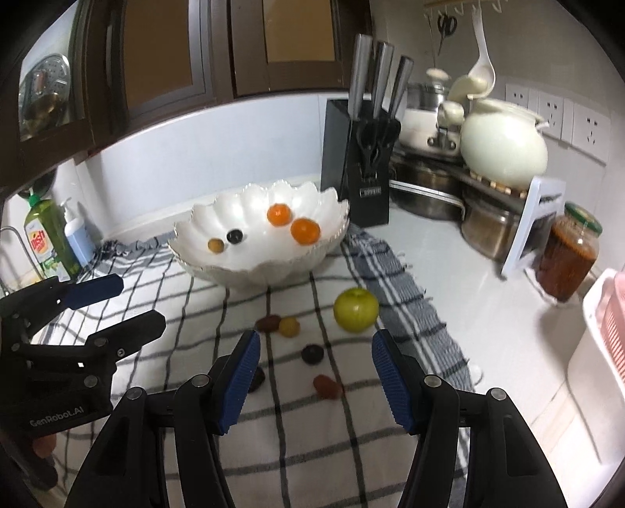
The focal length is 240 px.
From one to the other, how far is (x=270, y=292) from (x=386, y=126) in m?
0.289

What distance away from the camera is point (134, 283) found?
0.342 metres

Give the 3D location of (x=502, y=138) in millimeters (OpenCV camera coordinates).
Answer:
(252, -178, 217)

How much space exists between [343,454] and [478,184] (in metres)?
0.381

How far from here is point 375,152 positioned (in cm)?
34.3

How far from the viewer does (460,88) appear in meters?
0.236

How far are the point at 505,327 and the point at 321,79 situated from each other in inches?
24.38

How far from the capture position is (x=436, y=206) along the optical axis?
0.429 metres

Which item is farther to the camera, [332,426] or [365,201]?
[365,201]

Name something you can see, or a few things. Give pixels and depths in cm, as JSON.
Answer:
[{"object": "dark fruit", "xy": [311, 354], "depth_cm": 22.6}, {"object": "red fruit", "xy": [326, 386], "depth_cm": 19.7}, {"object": "black knife block", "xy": [358, 156], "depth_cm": 35.3}, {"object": "white kettle", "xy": [504, 149], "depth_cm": 22.3}, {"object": "white scalloped bowl", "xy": [203, 258], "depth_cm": 35.8}, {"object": "small yellow fruit", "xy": [289, 326], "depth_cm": 24.8}]

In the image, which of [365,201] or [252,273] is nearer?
[252,273]

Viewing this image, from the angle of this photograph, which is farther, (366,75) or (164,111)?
(164,111)

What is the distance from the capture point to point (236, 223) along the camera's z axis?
44.4 cm

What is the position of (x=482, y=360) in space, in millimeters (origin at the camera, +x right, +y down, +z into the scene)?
(183, 101, 205)

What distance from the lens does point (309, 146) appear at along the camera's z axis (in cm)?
49.2

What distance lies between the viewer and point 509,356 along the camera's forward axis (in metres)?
0.200

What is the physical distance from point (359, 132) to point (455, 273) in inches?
9.83

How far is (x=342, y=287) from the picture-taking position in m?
0.314
